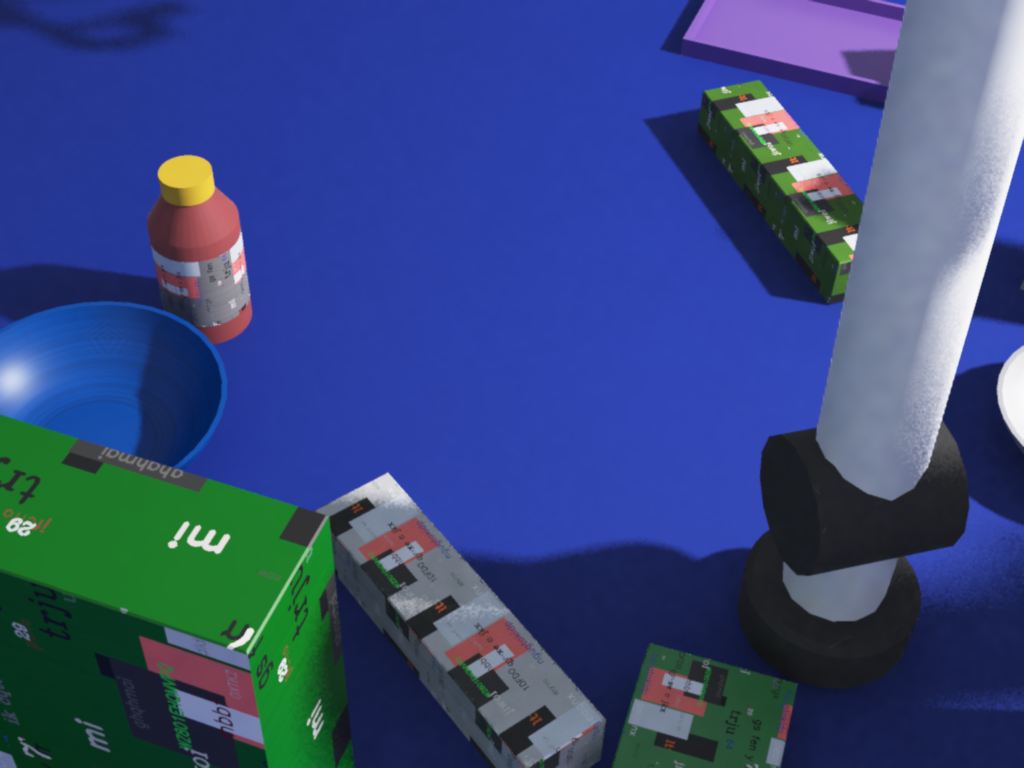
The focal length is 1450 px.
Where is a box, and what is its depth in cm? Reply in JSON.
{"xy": [785, 181], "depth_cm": 95.2}
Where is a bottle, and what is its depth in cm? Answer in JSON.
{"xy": [199, 251], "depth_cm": 82.9}
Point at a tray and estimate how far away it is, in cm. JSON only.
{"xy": [802, 41], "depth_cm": 113.0}
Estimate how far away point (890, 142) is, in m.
0.540
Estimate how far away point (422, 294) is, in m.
0.918
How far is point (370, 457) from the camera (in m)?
0.821
